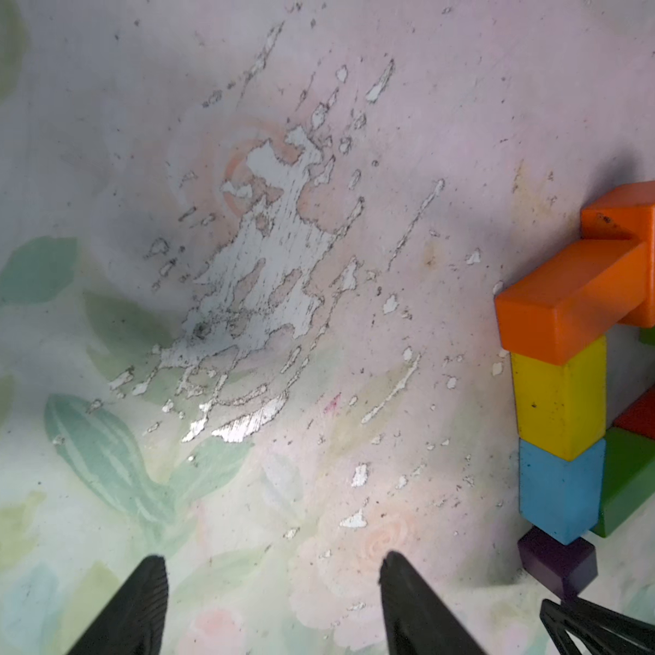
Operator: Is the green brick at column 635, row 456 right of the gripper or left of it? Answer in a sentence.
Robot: Compared with the jaws, the green brick at column 635, row 456 is off to the right.
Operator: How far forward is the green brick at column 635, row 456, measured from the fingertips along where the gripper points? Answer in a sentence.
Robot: Along where the gripper points, the separation between its tips and the green brick at column 635, row 456 is 4.4 inches.
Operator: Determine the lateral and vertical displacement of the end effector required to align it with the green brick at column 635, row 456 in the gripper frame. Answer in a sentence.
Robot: The alignment correction needed for the green brick at column 635, row 456 in the end effector's frame is 8.8 inches right and 2.9 inches down.
